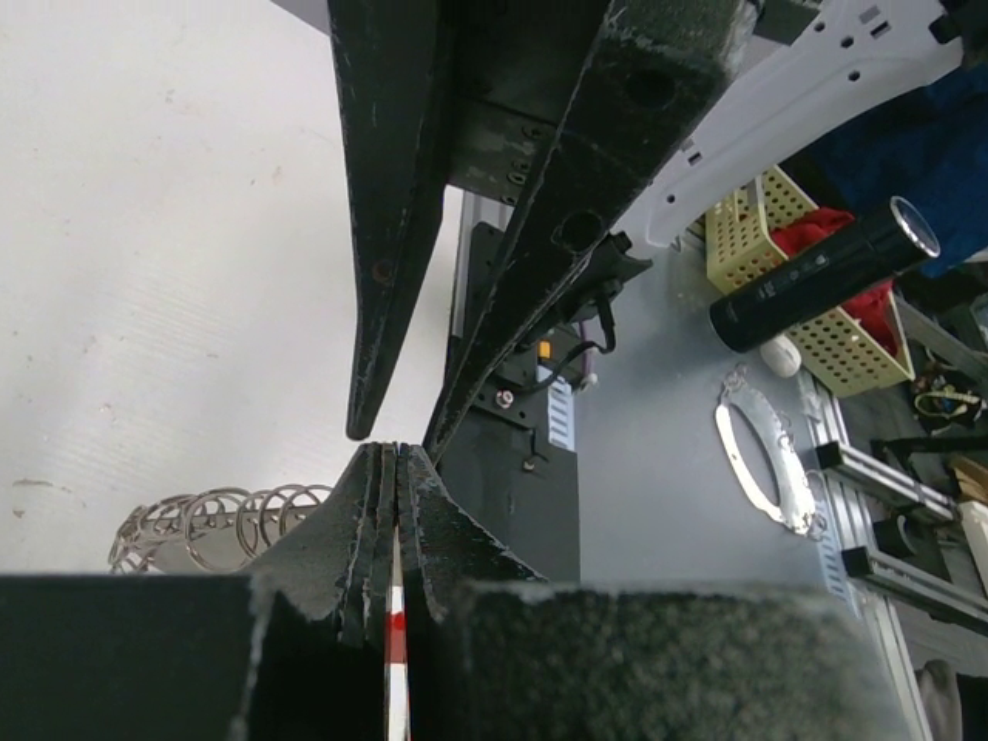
Of the black torch at (879, 246) and the yellow basket at (846, 358), nearest the camera position is the black torch.
Measured across, the black torch at (879, 246) comes to 66 millimetres.
